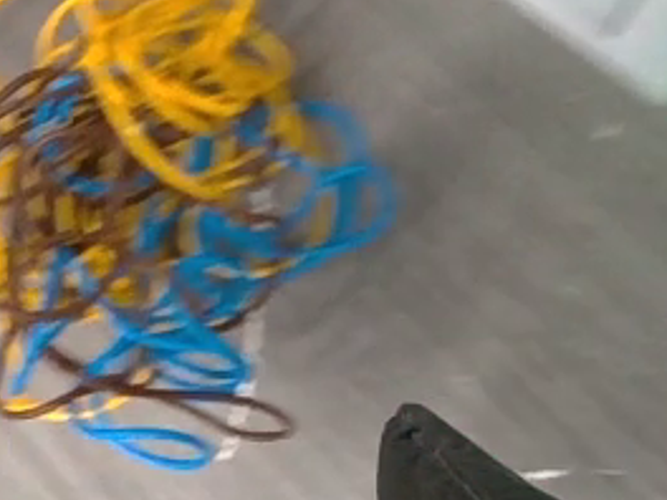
> Say the depth of point [453, 16].
Depth: 23.3 cm.
> Could you estimate how far point [312, 71] is from the camera?
24.2 cm or so.
> What's the distance from my viewpoint to point [299, 193]?
24.0 cm or so.
> So how far is point [312, 71] from point [299, 193]?
About 2.7 cm apart.
> Estimate depth: point [258, 66].
21.5 cm.
> Which is farther away in this picture, point [430, 428] or point [294, 119]?
Point [294, 119] is the more distant one.
> how far is it point [430, 428] to point [572, 238]
approx 10.7 cm
